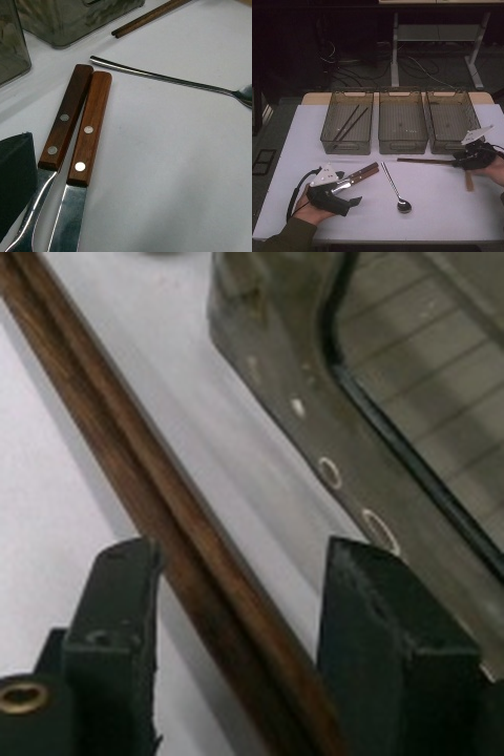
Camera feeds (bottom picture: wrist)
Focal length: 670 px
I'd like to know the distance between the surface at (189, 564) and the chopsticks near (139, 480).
0.8 in
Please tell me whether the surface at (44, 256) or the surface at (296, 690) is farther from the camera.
the surface at (44, 256)
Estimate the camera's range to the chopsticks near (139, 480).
5.3 in
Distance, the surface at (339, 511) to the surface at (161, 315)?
2.3 in
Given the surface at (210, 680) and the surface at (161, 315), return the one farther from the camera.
the surface at (161, 315)
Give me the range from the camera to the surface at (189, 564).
5.0 in
